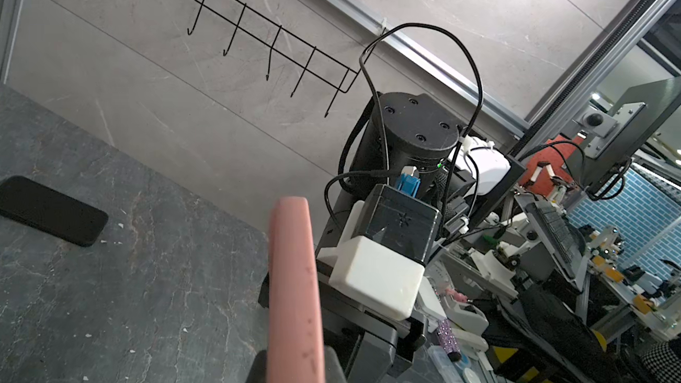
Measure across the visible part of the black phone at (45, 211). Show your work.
True size ≈ 6.9 cm
Edge pixels: (38, 229), (54, 189)
Size in the image = √((54 - 38)² + (229 - 189)²) = 43 px
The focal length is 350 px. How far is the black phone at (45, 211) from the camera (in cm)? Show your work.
Depth = focal length · true size / size in the image = 350 · 6.9 / 43 = 56.2 cm
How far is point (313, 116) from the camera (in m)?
0.753
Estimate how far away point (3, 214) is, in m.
0.499
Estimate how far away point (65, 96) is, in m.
0.780
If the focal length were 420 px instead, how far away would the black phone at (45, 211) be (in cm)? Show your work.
Depth = focal length · true size / size in the image = 420 · 6.9 / 43 = 67.4 cm
